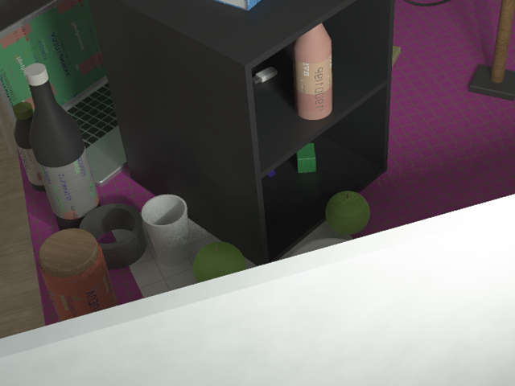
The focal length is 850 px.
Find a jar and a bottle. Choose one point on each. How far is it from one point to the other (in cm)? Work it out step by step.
Jar: at (76, 274), depth: about 112.7 cm
Bottle: at (59, 153), depth: about 125.3 cm
Offset in the image plane: about 17.3 cm
Depth offset = 125.3 - 112.7 = 12.6 cm
Distance = sqrt(offset in the image plane^2 + depth offset^2) = sqrt(17.3^2 + 12.6^2) = 21.4 cm
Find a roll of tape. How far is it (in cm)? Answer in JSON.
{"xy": [116, 221], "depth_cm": 136.1}
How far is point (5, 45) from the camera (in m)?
1.46
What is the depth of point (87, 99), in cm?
161.6
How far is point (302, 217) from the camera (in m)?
1.35
